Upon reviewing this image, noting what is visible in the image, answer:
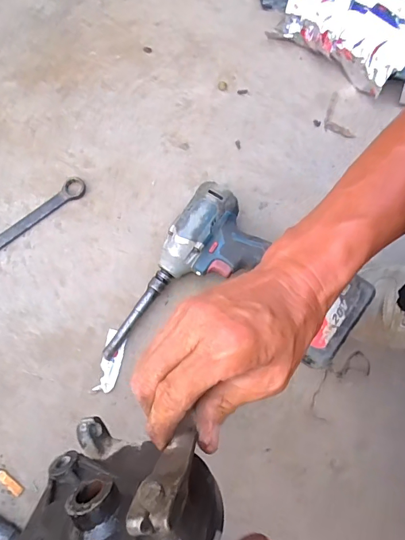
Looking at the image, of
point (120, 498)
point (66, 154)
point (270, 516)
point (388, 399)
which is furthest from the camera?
point (66, 154)

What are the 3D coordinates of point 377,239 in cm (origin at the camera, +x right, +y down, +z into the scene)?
(12.0, -2.2, 28.3)

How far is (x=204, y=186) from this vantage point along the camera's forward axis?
0.507 meters

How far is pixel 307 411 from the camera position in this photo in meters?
0.500

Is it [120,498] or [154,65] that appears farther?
[154,65]

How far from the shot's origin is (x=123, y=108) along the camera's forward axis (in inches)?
23.68

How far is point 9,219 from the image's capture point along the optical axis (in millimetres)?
530

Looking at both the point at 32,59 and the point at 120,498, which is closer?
the point at 120,498

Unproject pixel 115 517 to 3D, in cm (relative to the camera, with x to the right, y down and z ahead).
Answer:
(-4.7, 13.4, 21.2)

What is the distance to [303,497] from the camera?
0.470 metres

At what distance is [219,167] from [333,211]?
0.318 m

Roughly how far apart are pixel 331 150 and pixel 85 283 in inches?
16.09

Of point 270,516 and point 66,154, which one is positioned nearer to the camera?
point 270,516

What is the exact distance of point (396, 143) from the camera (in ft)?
0.982

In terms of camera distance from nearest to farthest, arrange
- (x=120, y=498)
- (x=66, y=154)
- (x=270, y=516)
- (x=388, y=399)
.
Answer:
(x=120, y=498) → (x=270, y=516) → (x=388, y=399) → (x=66, y=154)

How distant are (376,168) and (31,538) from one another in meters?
0.331

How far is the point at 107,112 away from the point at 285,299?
0.465 metres

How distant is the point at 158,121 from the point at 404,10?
0.402m

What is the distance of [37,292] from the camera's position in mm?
508

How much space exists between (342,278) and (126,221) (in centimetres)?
34.8

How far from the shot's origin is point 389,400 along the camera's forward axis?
0.506 m

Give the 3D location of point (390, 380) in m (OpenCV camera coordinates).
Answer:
(0.231, 0.137, 0.512)

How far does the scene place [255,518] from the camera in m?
0.459
